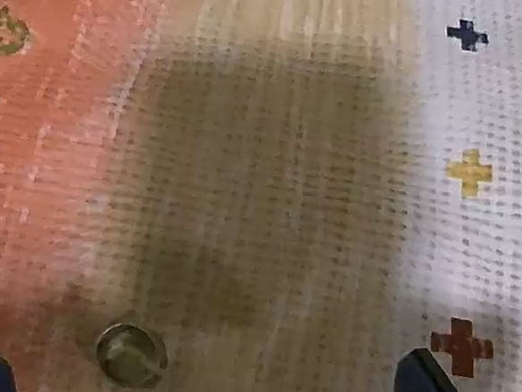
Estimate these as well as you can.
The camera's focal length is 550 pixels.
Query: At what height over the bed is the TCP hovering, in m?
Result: I'd estimate 0.023 meters.
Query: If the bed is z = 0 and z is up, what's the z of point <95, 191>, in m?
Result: It's 0.000 meters up.
